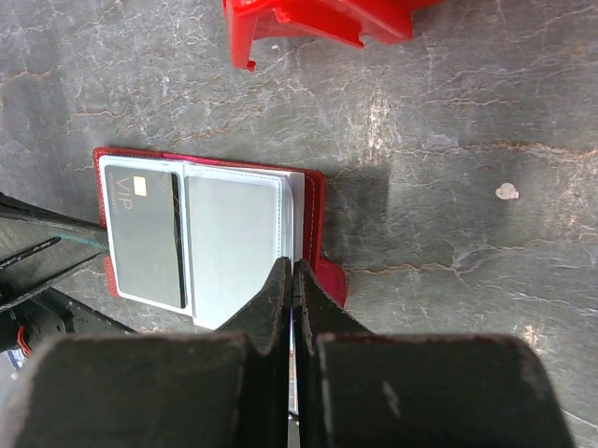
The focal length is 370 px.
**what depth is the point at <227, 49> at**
174 mm

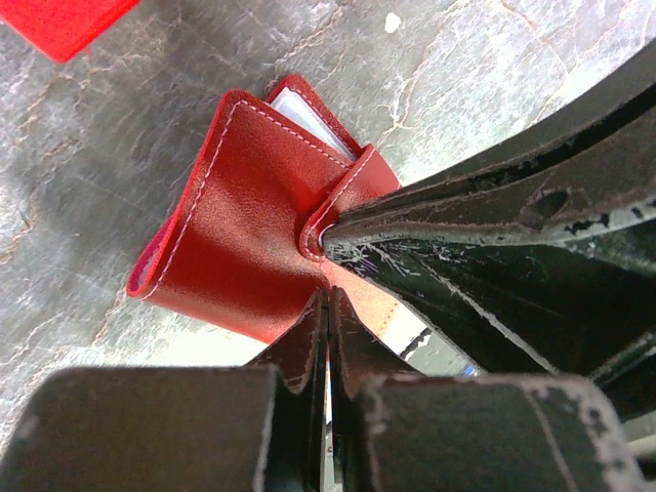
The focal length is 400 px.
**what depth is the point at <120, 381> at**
33 mm

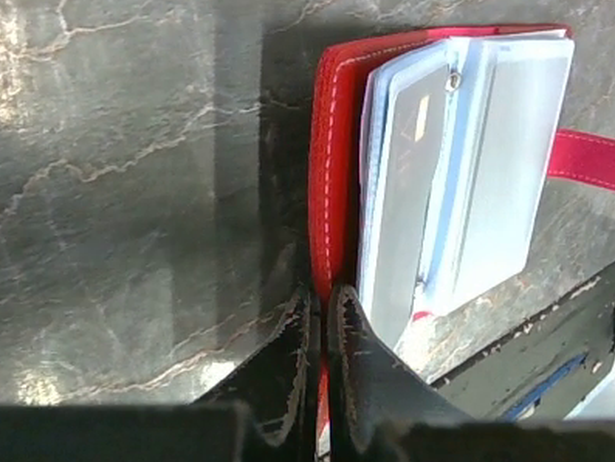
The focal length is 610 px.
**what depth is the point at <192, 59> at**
124 mm

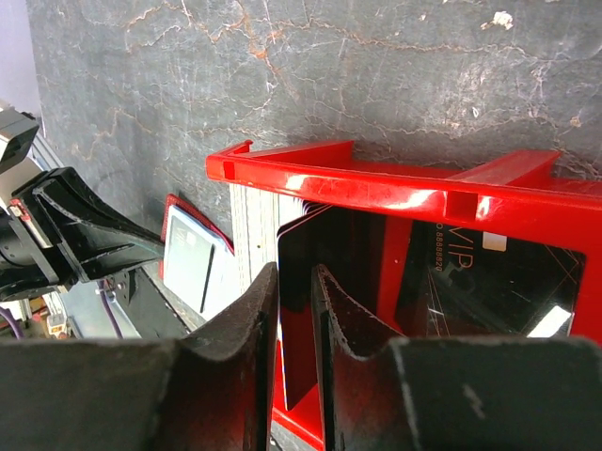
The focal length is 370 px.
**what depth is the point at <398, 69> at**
168 mm

